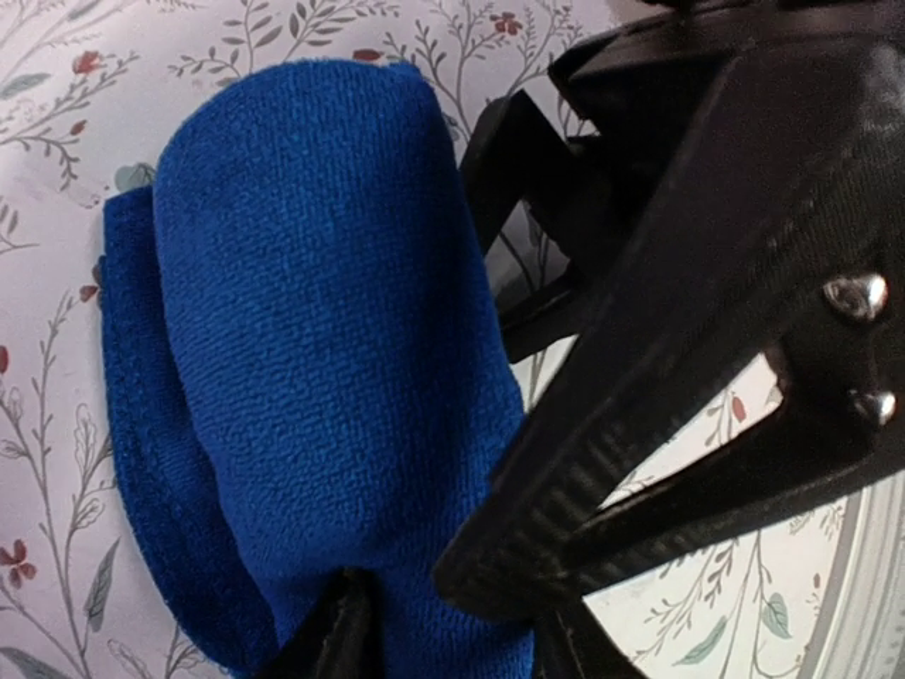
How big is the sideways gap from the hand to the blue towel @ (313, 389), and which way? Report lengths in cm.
left 2.1 cm
